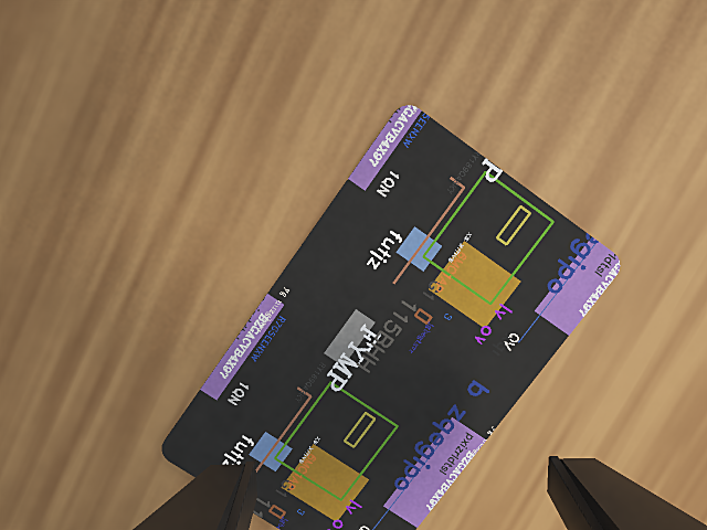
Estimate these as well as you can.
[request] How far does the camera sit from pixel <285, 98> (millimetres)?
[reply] Roughly 124 mm from the viewpoint.
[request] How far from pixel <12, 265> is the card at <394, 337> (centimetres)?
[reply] They're about 7.5 cm apart.
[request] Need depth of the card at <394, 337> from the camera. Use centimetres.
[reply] 13.3 cm.
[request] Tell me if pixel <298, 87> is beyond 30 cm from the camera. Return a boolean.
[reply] False
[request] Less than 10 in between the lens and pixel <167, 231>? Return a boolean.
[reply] True
